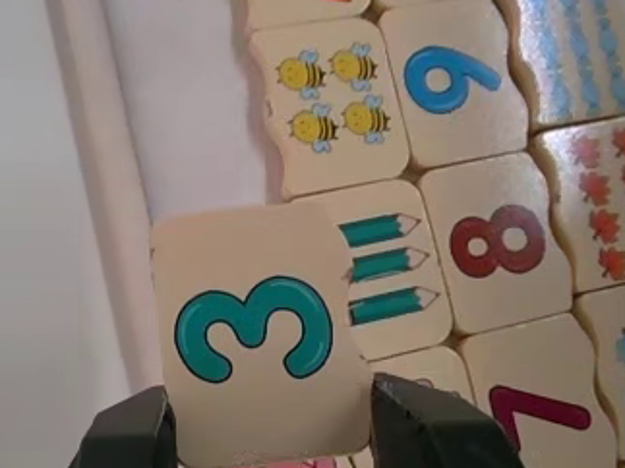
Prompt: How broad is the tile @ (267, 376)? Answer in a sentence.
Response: The width of the tile @ (267, 376) is 0.024 metres.

